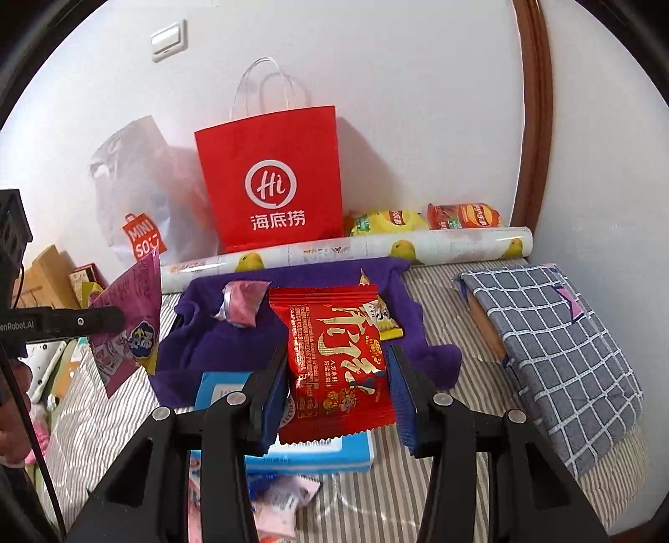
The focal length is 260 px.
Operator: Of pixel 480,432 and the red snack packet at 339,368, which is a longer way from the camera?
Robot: The red snack packet at 339,368.
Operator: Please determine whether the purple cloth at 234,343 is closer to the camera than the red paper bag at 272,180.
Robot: Yes.
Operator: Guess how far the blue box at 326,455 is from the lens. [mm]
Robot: Around 159 mm.
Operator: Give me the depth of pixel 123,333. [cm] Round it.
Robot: Around 14 cm.
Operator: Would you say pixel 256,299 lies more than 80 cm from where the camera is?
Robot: No.
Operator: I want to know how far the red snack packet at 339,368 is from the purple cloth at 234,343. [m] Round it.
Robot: Around 0.26 m.
